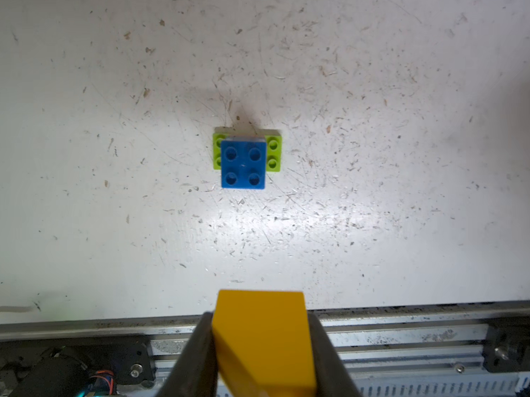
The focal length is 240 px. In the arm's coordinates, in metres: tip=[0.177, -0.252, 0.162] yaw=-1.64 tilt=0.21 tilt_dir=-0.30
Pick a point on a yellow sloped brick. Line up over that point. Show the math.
Yellow sloped brick: at (265, 354)
Going straight down, the gripper lands at: (252, 203)
Offset right in the picture ≈ 0.001 m
Offset up in the picture ≈ 0.014 m, after correcting for the viewing angle (in raw pixels, the point is below the landing spot)
Picture right, in the arm's axes = (cos(yaw), sin(yaw)) = (cos(-1.64), sin(-1.64)) = (-0.069, -0.998)
Picture up, in the arm's axes = (-sin(yaw), cos(yaw)) = (0.998, -0.069)
Move = offset right * picture right + offset up * picture up = 0.001 * (-0.069, -0.998) + 0.014 * (0.998, -0.069) = (0.014, -0.002) m
New position = tip + move = (0.177, -0.252) + (0.014, -0.002) = (0.191, -0.254) m
Distance to move = sqrt(0.014^2 + (-0.002)^2) = 0.014 m
Lined up to begin with (within 0.02 m)? 0.014 < 0.02, so yes
